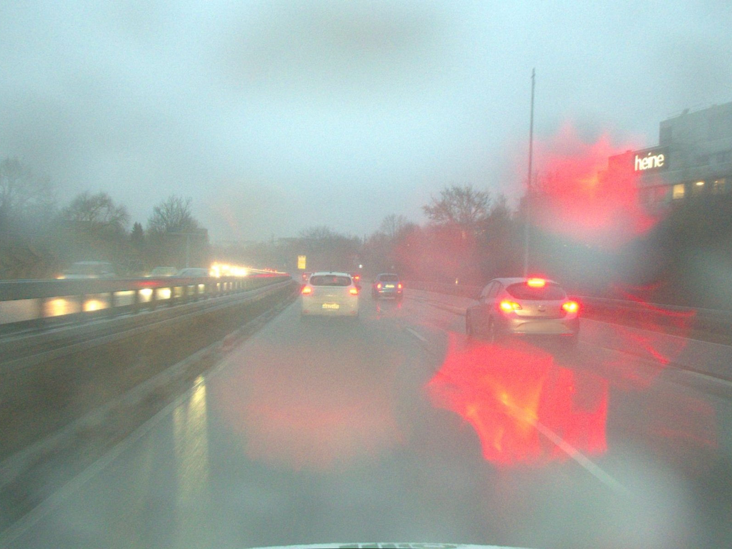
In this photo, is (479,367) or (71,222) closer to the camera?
(479,367)

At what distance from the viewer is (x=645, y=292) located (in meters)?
29.1

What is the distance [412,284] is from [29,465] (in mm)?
36543

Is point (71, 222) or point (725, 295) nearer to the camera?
point (725, 295)

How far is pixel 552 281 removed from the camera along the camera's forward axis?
14.6 metres

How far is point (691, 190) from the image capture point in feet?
89.0

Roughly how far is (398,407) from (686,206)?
72.0 feet

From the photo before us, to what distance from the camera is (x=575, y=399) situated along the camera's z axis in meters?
14.0

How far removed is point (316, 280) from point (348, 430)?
13363 mm

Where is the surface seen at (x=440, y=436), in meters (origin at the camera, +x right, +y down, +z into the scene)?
(0.71, 1.48, 7.08)

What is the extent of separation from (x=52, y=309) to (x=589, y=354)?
971 cm

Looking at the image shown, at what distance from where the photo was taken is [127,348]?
12.3 metres

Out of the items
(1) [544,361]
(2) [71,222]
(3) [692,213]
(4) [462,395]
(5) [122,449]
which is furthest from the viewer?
(2) [71,222]

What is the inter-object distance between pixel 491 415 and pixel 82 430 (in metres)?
4.25

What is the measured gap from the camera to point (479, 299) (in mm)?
14362

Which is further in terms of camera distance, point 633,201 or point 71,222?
point 71,222

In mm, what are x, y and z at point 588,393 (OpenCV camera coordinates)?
(4206, 2147, 14031)

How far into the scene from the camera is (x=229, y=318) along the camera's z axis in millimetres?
21958

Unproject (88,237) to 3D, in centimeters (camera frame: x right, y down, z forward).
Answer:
(-2161, -277, 5742)

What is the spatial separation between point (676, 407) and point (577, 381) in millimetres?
5547

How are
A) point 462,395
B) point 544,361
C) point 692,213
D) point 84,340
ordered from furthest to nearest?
1. point 692,213
2. point 544,361
3. point 462,395
4. point 84,340

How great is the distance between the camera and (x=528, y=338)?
46.8 feet

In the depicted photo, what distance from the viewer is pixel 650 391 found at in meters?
9.97
